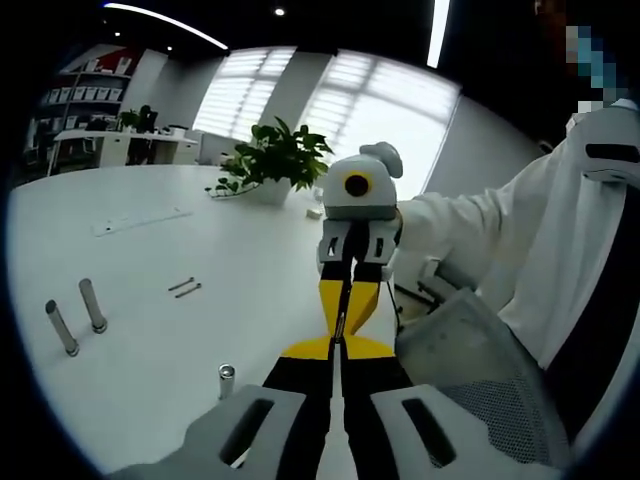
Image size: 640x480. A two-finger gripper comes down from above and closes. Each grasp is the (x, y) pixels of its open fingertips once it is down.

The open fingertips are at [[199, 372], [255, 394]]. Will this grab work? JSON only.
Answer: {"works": true}

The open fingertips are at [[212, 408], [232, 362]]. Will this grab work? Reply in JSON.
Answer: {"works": true}

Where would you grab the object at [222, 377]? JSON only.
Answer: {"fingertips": [[207, 382], [245, 388]]}

